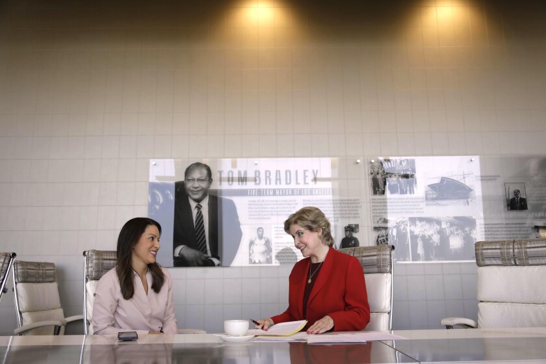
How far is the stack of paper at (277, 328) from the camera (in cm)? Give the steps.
Opposite edges: (248, 333), (304, 327)
Real span ≈ 19.8 cm
Span in the image = √((304 - 248)² + (333 - 327)²) = 56 px
Focal length ≈ 460 px
Distance from the camera = focal length · real span / span in the image = 460 · 19.8 / 56 = 162.6 cm
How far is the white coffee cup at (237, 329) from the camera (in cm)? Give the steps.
Opposite edges: (223, 327), (249, 327)
Real span ≈ 7.7 cm
Span in the image = 249 - 223 = 26 px
Distance from the camera = focal length · real span / span in the image = 460 · 7.7 / 26 = 136.2 cm
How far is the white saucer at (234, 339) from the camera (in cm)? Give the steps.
Opposite edges: (219, 337), (254, 337)
Real span ≈ 10.1 cm
Span in the image = 254 - 219 = 35 px
Distance from the camera = focal length · real span / span in the image = 460 · 10.1 / 35 = 132.7 cm
